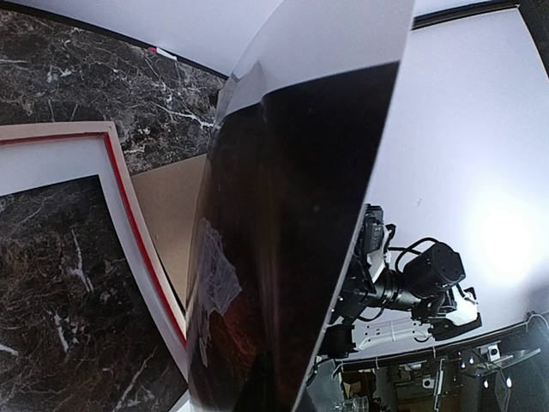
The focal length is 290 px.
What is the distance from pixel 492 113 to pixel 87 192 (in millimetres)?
956

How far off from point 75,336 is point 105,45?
1.325 ft

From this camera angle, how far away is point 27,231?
220mm

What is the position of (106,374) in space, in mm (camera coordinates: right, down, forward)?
(-175, 182, 252)

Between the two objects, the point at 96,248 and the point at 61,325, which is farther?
the point at 96,248

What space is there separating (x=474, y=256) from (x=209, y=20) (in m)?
0.92

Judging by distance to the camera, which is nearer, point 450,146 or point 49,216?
point 49,216

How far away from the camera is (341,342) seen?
653mm

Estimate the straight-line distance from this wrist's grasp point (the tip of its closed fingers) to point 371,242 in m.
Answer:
0.26

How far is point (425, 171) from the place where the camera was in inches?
29.55

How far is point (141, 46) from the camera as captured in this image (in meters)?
0.44

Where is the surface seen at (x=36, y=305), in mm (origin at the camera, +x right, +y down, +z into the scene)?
(-219, 93, 209)

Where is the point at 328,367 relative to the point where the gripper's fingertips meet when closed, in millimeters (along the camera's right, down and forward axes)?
(198, 475, 767)

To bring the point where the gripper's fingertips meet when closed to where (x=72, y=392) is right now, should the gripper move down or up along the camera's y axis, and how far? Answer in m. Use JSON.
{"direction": "down", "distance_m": 0.130}

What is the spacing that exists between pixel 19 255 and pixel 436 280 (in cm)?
45.3

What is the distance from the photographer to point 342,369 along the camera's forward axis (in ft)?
3.00

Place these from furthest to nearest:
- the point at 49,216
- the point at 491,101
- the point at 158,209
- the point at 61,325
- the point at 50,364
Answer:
1. the point at 491,101
2. the point at 158,209
3. the point at 49,216
4. the point at 61,325
5. the point at 50,364

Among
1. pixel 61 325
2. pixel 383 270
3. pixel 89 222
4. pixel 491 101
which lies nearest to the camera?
pixel 61 325

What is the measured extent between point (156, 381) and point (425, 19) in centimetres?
102.6

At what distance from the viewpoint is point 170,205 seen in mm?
427

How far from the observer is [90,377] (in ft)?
0.77

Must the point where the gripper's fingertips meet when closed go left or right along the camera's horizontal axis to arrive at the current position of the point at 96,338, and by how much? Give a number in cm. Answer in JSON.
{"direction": "left", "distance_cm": 18.6}

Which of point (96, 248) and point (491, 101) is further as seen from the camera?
point (491, 101)

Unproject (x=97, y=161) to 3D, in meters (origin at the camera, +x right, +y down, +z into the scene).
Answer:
(-0.206, -0.055, 0.314)

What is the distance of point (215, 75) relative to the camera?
0.68 meters

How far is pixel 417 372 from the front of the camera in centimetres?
86.4

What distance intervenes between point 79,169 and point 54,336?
0.18m
